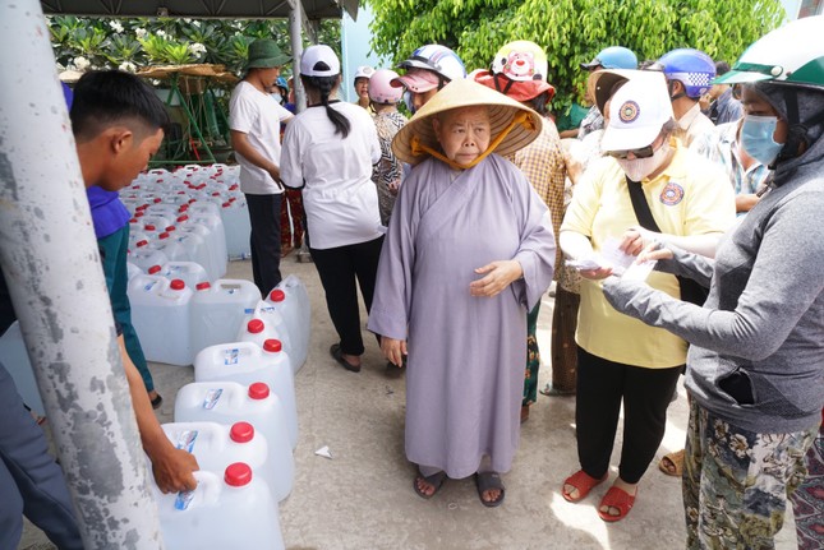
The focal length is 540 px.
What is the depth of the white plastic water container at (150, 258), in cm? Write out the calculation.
Edges: (131, 246), (162, 265)
Actual size ≈ 23.3 cm
Apparent size = √((162 - 131)² + (265 - 246)²) = 36 px
Distance = focal length × actual size / apparent size = 540 × 23.3 / 36 = 349.5 cm
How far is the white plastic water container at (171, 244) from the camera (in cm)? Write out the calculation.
Edges: (153, 243), (195, 243)
Actual size ≈ 28.9 cm
Apparent size = 195 - 153 = 42 px
Distance = focal length × actual size / apparent size = 540 × 28.9 / 42 = 371.6 cm
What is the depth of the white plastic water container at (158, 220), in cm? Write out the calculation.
Edges: (140, 220), (174, 221)
Actual size ≈ 25.7 cm
Apparent size = √((174 - 140)² + (221 - 220)²) = 34 px
Distance = focal length × actual size / apparent size = 540 × 25.7 / 34 = 408.2 cm
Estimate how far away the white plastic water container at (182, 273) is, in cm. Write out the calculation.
Edges: (162, 265), (207, 280)
Actual size ≈ 28.9 cm
Apparent size = √((207 - 162)² + (280 - 265)²) = 47 px
Distance = focal length × actual size / apparent size = 540 × 28.9 / 47 = 332.0 cm
